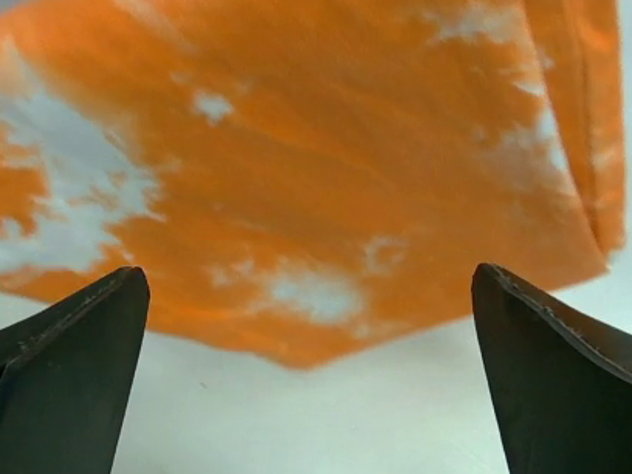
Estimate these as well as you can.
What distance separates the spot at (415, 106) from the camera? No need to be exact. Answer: 20 cm.
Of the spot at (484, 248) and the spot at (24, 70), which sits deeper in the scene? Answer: The spot at (484, 248).
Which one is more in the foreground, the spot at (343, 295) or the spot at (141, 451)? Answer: The spot at (343, 295).
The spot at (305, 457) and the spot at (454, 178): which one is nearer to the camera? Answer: The spot at (454, 178).
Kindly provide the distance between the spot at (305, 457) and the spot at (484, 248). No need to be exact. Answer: 23 cm.
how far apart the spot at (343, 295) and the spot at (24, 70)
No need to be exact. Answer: 19 cm.
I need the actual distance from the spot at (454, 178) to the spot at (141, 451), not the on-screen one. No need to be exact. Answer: 33 cm.
